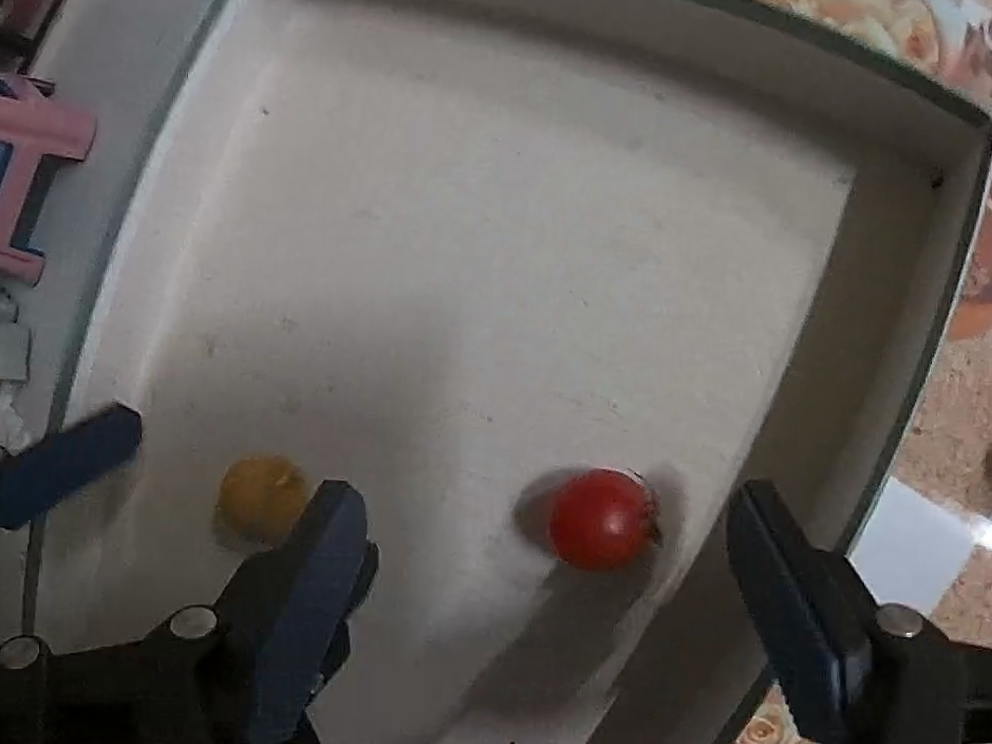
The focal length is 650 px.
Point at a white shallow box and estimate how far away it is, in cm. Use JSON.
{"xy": [474, 218], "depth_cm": 16.7}
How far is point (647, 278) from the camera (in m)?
0.154
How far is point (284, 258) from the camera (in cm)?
18.2
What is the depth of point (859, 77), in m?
0.121
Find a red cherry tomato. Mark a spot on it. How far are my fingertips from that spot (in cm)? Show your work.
Where the fingertips would meet: at (550, 505), depth ≈ 12.9 cm
Red cherry tomato: at (603, 513), depth ≈ 13.3 cm
Ahead = object depth - fingertip depth = 13.3 - 12.9 = 0.4 cm
Right of the fingertips ≈ 1.1 cm
Down from the fingertips ≈ 0.3 cm
Total distance = √(ahead² + right² + down²) = √(0.4² + 1.1² + 0.3²) = 1.2 cm
